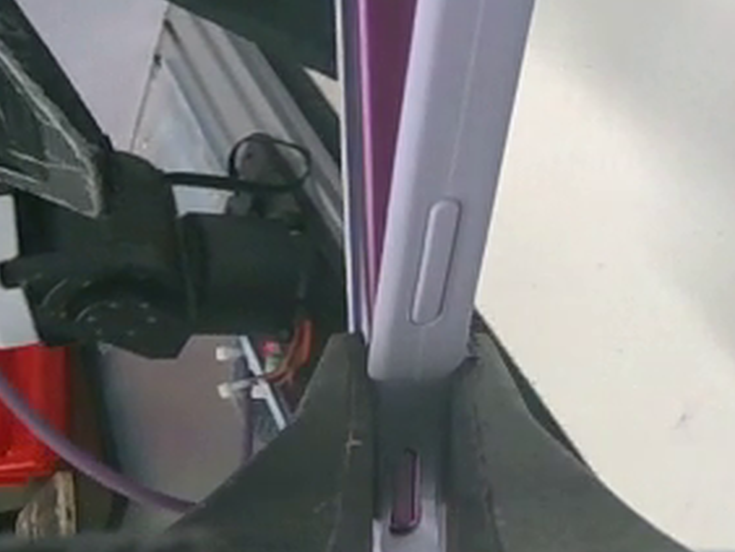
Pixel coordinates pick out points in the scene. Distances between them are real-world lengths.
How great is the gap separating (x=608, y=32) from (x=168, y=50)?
480 millimetres

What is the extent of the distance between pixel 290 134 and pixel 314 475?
19.40 inches

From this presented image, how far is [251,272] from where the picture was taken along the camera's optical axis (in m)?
0.504

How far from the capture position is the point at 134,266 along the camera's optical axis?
1.481 feet

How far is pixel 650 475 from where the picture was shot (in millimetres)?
332

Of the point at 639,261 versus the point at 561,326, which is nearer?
the point at 639,261

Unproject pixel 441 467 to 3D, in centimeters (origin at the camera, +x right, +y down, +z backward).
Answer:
(0.9, 2.4, -12.6)

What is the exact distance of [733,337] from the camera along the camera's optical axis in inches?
11.97

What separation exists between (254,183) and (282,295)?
0.084m

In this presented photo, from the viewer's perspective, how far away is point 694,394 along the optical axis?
316 mm

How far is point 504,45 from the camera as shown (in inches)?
3.72

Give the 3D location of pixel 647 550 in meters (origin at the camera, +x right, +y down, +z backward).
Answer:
(0.021, 0.020, -0.074)

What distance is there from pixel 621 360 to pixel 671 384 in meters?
0.023

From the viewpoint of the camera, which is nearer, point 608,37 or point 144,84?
point 608,37

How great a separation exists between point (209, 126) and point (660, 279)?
0.421 m

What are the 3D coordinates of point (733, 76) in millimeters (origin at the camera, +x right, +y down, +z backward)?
(114, -62, -307)

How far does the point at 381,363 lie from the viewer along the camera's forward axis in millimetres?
118

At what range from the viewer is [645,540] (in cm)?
7.7

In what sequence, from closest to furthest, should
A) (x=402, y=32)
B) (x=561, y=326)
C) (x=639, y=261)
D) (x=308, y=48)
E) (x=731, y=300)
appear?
(x=402, y=32) < (x=308, y=48) < (x=731, y=300) < (x=639, y=261) < (x=561, y=326)

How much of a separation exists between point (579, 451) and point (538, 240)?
0.081m

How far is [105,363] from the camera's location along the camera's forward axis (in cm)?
85.3

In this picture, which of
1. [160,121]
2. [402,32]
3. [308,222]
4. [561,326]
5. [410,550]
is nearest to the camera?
[402,32]

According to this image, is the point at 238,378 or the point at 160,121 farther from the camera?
the point at 160,121
